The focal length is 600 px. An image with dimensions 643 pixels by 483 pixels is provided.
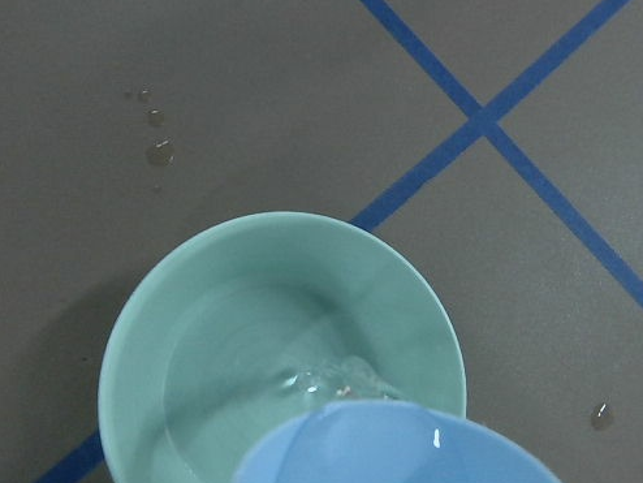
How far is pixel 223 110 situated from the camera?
0.263 m

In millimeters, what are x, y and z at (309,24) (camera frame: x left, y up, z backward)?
(6, 101, -283)

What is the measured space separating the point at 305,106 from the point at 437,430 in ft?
0.526

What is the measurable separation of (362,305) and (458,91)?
12.2 cm

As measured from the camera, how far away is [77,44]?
25.8 cm

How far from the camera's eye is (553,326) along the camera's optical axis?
0.267 m

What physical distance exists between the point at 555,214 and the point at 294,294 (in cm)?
13.3

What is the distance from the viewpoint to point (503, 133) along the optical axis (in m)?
0.289

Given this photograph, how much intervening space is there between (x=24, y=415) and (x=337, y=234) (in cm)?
13.1

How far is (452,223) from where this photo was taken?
0.271 metres

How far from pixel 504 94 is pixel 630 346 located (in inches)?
5.24

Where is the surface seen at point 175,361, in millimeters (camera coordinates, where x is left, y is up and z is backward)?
(55, -45, -224)

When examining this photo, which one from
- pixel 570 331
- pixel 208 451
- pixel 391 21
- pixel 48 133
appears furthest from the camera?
pixel 391 21

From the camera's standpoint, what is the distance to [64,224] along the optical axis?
23.7cm

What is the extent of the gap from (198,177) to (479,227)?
127mm

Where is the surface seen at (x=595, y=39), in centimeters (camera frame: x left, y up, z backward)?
(-14.4, 10.6, -31.5)

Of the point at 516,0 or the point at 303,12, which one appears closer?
the point at 303,12

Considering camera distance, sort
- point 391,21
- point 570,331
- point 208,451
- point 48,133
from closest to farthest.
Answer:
1. point 208,451
2. point 48,133
3. point 570,331
4. point 391,21

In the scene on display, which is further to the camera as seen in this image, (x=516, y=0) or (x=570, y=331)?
(x=516, y=0)

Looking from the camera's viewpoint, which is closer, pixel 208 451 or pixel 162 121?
pixel 208 451

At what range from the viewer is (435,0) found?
0.988 ft

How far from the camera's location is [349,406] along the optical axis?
0.533 ft

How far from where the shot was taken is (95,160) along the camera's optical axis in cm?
24.6
